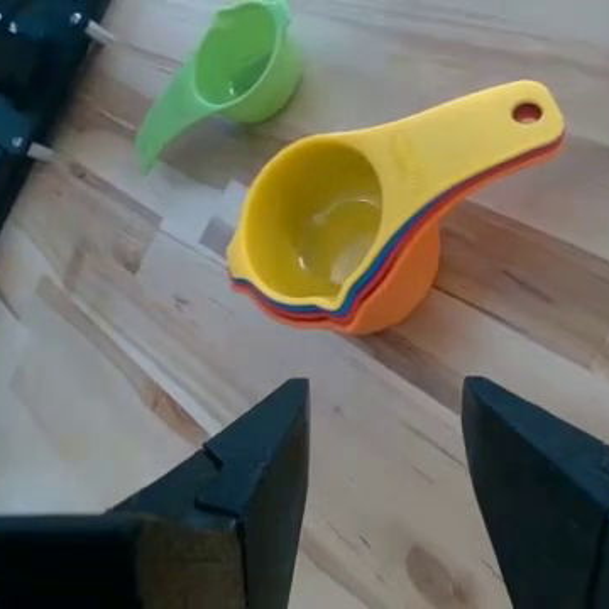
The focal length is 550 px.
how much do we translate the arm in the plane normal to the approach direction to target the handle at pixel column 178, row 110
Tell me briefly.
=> 10.9 centimeters left and 5.0 centimeters up, roughly.
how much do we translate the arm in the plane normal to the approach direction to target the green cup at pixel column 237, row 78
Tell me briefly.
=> 7.6 centimeters left and 6.9 centimeters up, roughly.
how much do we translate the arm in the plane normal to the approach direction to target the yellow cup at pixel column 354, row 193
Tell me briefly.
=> 0.5 centimeters left and 1.7 centimeters up, roughly.
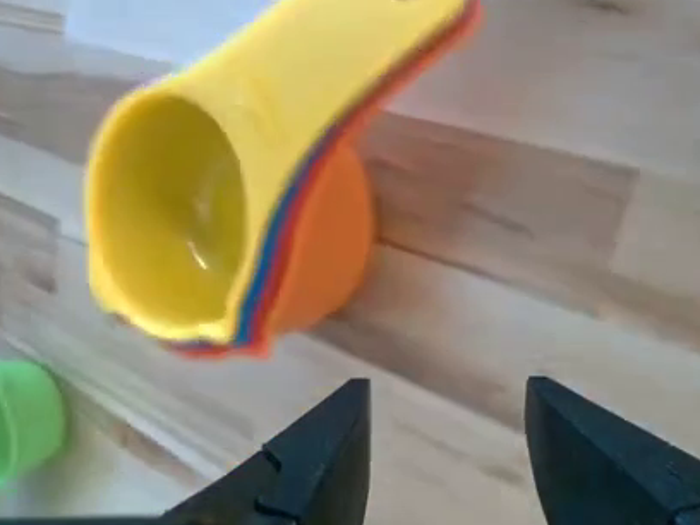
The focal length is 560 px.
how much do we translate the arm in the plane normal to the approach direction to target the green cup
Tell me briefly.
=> 21.0 centimeters left and 8.7 centimeters down, roughly.
